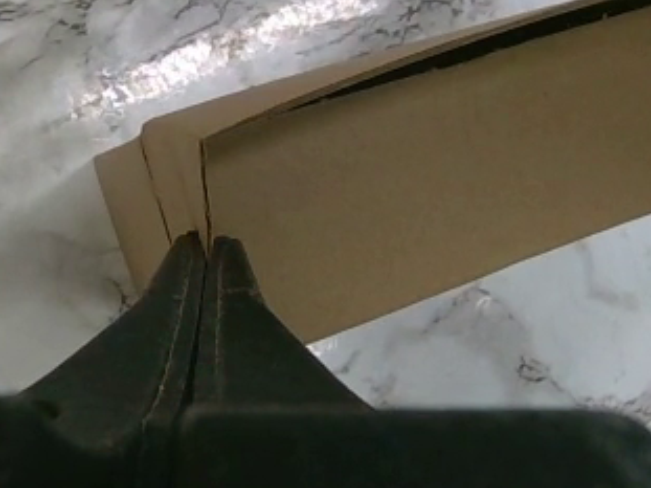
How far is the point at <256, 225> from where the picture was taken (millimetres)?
166 mm.

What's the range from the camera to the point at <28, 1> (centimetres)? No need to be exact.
23 cm.

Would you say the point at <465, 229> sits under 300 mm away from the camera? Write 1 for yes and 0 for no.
1

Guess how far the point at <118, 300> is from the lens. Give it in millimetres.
248 mm.

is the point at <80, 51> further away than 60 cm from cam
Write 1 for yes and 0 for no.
0

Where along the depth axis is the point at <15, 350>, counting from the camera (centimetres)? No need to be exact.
24 cm.

